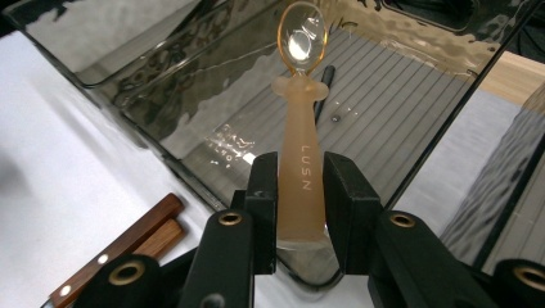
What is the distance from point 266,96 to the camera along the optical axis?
264 mm

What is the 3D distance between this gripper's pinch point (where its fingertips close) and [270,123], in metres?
0.14

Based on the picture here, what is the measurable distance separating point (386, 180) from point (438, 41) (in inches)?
6.09

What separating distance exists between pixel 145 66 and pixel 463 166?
0.805ft

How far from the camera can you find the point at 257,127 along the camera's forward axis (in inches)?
9.64

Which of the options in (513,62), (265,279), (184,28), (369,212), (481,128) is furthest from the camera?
(513,62)

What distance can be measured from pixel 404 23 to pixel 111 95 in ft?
0.89

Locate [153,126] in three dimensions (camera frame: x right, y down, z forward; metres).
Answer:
(-0.082, -0.019, 0.193)

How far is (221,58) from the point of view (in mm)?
208

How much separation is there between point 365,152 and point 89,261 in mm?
220

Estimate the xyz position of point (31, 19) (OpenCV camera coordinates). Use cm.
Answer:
(-21.9, -12.2, 25.2)

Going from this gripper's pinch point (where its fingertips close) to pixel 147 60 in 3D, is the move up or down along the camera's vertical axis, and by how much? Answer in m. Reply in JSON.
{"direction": "up", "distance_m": 0.072}

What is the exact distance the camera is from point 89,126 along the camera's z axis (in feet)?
0.87

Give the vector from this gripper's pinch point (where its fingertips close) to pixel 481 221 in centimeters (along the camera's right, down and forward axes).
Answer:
(9.0, 2.5, 1.9)

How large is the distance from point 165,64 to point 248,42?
66mm

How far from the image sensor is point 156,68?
0.663ft

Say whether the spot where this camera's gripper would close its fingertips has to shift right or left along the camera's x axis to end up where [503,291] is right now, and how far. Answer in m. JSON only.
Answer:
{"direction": "right", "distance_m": 0.036}

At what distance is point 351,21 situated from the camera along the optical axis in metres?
0.31

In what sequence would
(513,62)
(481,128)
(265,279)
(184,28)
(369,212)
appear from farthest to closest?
(513,62) > (481,128) > (184,28) > (265,279) > (369,212)

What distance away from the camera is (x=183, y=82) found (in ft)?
0.64

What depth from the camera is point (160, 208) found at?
202 mm

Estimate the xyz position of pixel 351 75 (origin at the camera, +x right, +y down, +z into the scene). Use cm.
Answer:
(7.7, -7.7, 27.1)

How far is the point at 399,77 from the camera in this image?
26.4cm

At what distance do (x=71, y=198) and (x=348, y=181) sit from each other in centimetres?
23.8

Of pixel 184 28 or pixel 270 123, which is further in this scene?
pixel 270 123

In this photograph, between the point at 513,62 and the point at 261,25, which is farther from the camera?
the point at 513,62

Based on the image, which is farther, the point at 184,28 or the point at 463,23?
the point at 463,23
